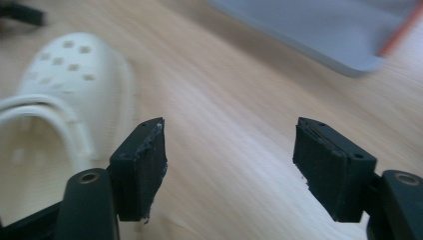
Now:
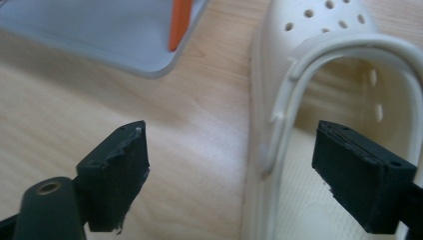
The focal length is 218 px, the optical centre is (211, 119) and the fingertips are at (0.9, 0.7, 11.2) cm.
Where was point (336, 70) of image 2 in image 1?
out of view
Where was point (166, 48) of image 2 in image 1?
[370, 53]
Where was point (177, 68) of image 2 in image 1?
[378, 74]
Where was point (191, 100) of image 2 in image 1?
[391, 106]
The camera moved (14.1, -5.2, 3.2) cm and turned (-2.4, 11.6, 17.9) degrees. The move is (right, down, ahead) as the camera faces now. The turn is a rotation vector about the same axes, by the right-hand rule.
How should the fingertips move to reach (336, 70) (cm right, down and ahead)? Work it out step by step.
Match in image 1: out of view, so can't triangulate
Estimated depth ~ 20.3 cm
Right of the camera ~ 11.8 cm
Down from the camera ~ -4.6 cm
Offset = (right, down, depth) - fingertips = (11.8, -4.6, 20.3) - (0.9, 0.7, 11.2) = (10.9, -5.3, 9.1) cm
Between the fingers? no
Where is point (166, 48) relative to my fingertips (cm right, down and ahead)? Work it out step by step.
Match in image 1: (370, 53)
Lens distortion: small
With the camera's turn undone = (370, 53) rotated by (2.4, -11.6, -17.9) degrees = (287, 15)
Disparity in x = 287 - 166 = 121 px
Pixels from centre = 287 - 211 = 76 px
Depth = (focal length * move right - pixels from centre * move ahead) / disparity = (218 * 14.1 - 76 * 3.2) / 121 = (3073.8 - 243.2) / 121 = 2830.6 / 121 = 23.4 cm
Right of the camera = (x - centre x) * depth / focal length = (166 - 211) * 23.4 / 218 = -4.8 cm
Down from the camera = (y - centre y) * depth / focal length = (48 - 119) * 23.4 / 218 = -7.6 cm
Offset = (right, down, depth) - fingertips = (-4.8, -7.6, 23.4) - (0.9, 0.7, 11.2) = (-5.7, -8.3, 12.2) cm
Between the fingers? no
